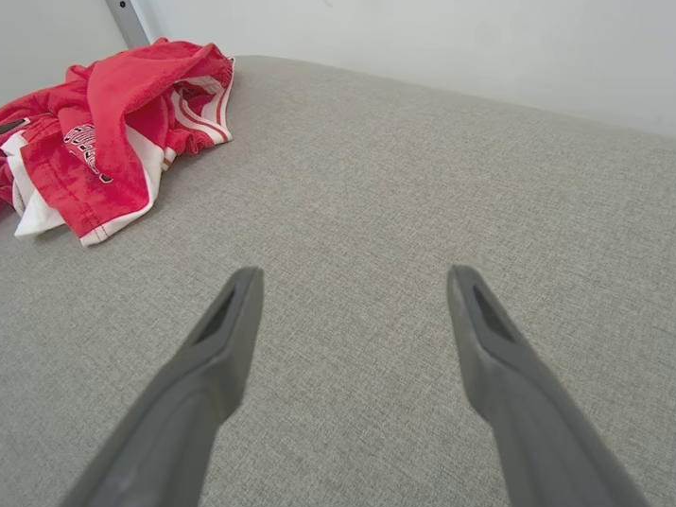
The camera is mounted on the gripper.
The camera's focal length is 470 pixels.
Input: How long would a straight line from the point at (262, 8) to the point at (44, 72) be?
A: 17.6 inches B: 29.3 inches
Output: A
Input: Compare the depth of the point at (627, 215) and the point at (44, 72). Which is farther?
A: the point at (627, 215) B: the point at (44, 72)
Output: B
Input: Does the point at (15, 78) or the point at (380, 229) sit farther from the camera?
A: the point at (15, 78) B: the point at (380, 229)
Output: A
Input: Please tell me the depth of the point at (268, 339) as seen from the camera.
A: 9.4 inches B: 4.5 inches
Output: A
